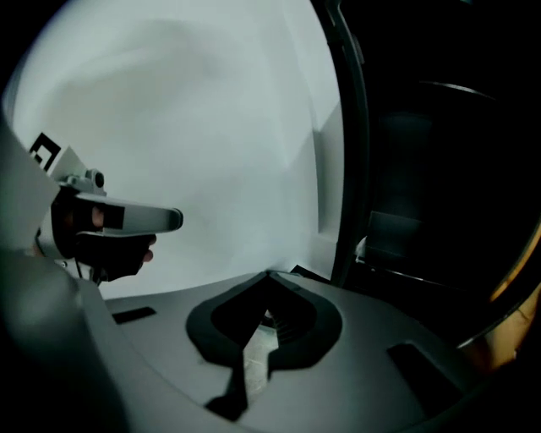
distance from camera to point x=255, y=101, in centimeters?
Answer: 39.3 cm
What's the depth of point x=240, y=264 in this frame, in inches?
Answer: 19.9 in
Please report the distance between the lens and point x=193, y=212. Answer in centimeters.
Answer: 34.3 cm
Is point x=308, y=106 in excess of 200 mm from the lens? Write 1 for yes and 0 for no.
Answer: 1
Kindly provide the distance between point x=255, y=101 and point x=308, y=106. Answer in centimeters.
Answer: 20.0 cm
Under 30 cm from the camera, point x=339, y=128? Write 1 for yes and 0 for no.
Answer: 0
